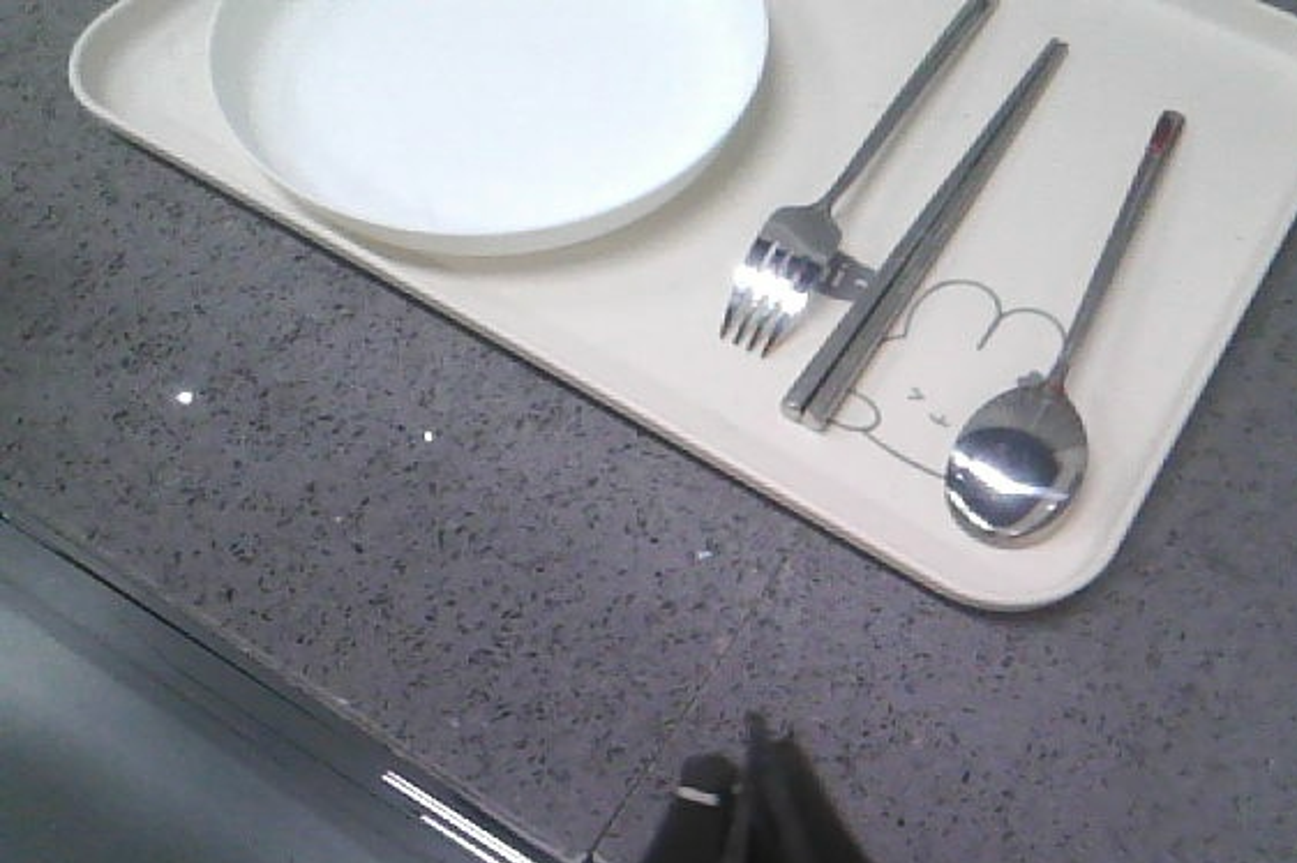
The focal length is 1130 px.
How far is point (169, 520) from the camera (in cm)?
31.8
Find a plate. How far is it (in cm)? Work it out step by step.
Position in the image: (444, 125)
Endpoints: (229, 126), (732, 126)
Span in pixels = 732 - 229 = 503 px
Physical span ~ 16.2 cm
Distance = focal length * physical span / span in pixels = 1130 * 16.2 / 503 = 36.4 cm
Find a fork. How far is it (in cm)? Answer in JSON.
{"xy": [797, 259], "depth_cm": 35.6}
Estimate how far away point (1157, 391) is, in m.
0.343
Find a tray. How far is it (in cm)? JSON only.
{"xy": [617, 312], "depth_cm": 35.2}
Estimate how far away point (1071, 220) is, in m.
0.373
